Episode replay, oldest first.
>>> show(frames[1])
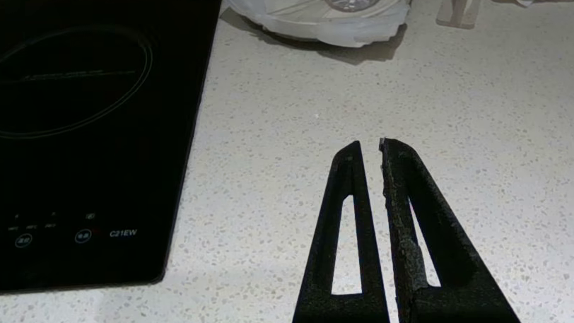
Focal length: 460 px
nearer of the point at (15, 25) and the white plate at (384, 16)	The white plate at (384, 16).
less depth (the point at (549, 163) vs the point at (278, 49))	The point at (549, 163).
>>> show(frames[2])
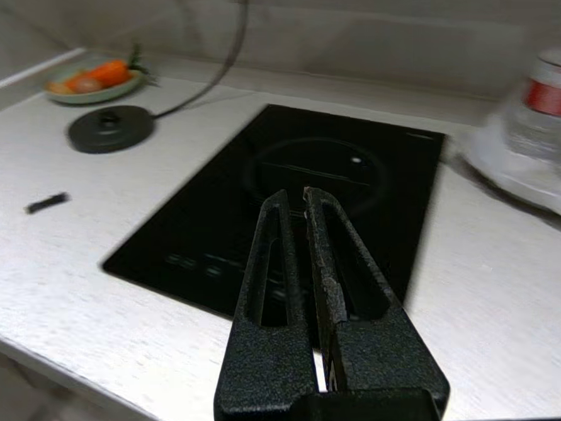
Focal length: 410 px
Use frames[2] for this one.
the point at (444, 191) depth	52.3cm.
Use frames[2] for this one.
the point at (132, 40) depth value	84.7cm.
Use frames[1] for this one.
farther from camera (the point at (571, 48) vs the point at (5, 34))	The point at (5, 34).
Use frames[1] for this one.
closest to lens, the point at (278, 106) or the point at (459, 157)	The point at (459, 157).
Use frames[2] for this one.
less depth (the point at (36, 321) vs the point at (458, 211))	The point at (36, 321).
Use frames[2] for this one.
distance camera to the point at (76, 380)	33.7cm.
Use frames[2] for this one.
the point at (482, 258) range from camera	43.1cm.
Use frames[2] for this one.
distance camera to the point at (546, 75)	47.9cm.
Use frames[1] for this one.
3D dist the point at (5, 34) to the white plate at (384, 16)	45.4cm.
